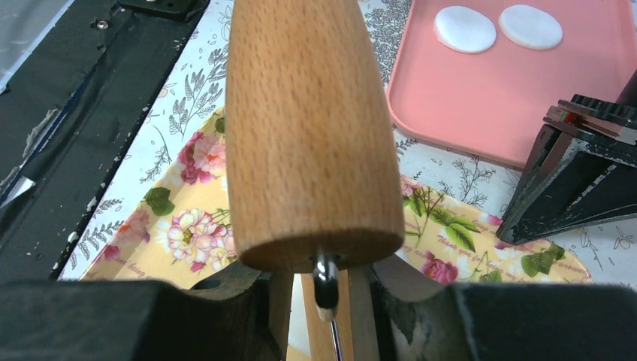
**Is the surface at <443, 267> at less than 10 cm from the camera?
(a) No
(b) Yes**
a

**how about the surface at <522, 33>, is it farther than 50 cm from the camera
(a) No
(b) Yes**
a

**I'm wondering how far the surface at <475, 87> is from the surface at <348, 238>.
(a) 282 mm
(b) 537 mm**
a

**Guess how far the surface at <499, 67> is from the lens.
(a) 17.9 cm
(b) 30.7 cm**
b

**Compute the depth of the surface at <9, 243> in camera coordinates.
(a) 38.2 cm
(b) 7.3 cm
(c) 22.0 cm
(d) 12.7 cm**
c

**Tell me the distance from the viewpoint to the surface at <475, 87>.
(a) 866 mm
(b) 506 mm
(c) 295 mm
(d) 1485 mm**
c

